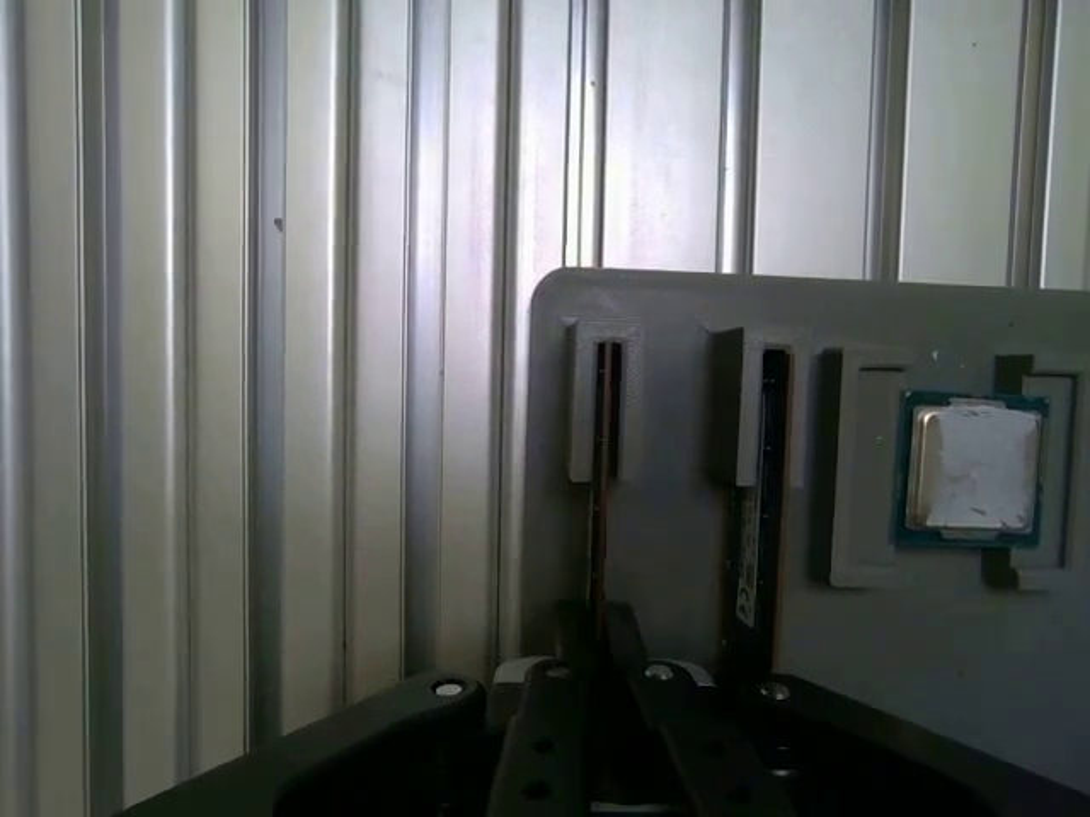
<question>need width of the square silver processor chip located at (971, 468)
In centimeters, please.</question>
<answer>3.2</answer>
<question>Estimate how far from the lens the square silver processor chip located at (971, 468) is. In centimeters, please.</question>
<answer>15.7</answer>
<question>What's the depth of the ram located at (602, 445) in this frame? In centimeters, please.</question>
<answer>15.6</answer>
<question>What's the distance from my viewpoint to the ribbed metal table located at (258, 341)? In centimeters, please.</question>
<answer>16.7</answer>
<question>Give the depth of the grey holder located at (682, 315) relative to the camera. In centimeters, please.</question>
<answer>16.2</answer>
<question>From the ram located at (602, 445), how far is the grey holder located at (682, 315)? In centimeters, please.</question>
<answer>3.7</answer>
